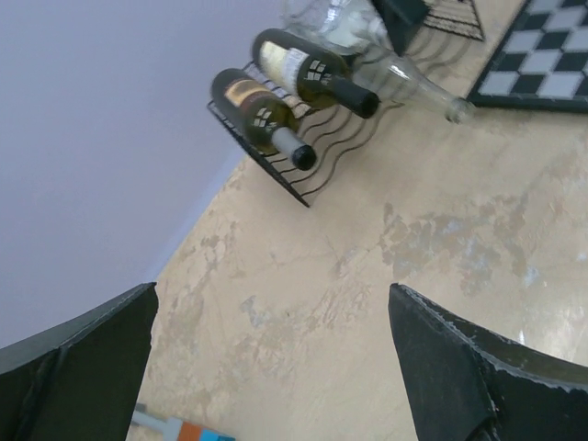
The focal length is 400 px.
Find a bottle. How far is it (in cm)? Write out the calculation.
Pixel: (259, 114)
Opposite edges: (247, 141), (281, 100)
Span in the image = sqrt((281 - 247)^2 + (141 - 100)^2) = 53 px
True span: about 6.9 cm
Depth = focal length * true span / span in the image = 400 * 6.9 / 53 = 52.1 cm
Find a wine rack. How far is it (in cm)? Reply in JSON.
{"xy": [334, 130], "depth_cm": 67.3}
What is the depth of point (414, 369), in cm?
11.7
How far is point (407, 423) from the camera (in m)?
0.390
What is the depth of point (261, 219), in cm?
66.8
